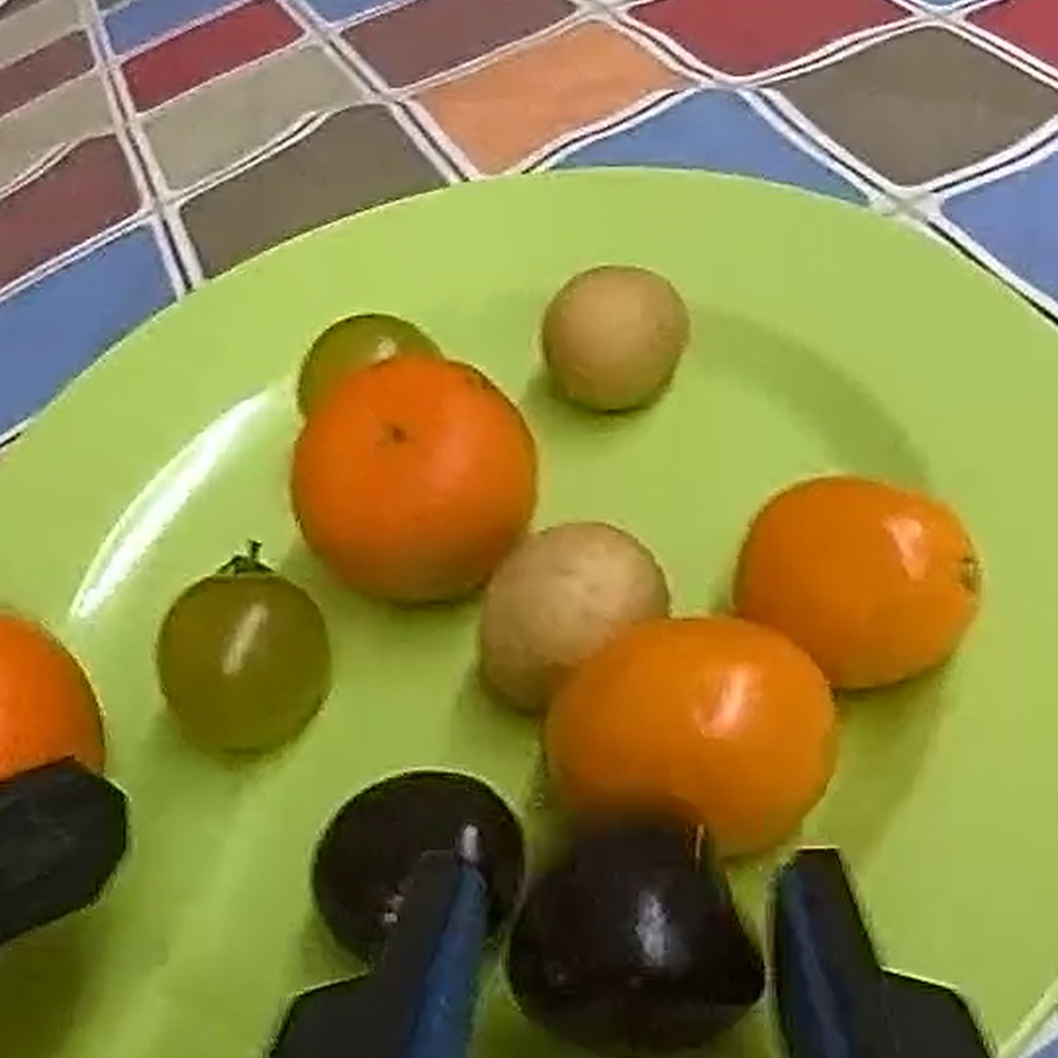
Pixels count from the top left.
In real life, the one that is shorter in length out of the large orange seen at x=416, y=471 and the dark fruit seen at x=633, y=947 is the dark fruit.
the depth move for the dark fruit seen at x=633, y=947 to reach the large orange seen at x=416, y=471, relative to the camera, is farther
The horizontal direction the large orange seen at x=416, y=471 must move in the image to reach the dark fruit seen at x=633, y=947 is right.
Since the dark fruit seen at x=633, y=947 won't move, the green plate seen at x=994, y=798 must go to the left in the image to meet it.
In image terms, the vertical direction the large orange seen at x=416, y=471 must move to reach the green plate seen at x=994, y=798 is down.
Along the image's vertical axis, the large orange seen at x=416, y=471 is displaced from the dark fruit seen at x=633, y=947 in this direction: up.
